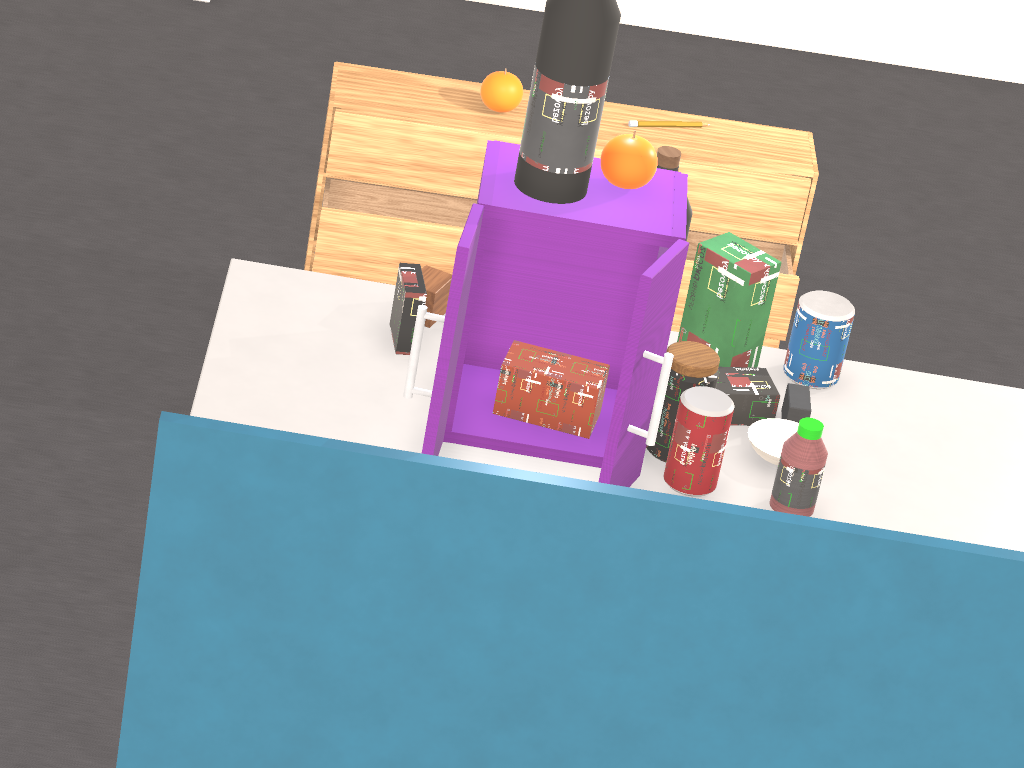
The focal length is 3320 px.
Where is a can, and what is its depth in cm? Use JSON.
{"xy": [819, 339], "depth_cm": 427.1}
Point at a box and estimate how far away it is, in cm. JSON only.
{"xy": [730, 299], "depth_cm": 420.2}
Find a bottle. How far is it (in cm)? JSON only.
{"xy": [800, 470], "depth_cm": 399.7}
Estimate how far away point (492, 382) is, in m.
4.165
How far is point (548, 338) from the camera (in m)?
4.168
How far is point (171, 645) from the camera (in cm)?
378.5
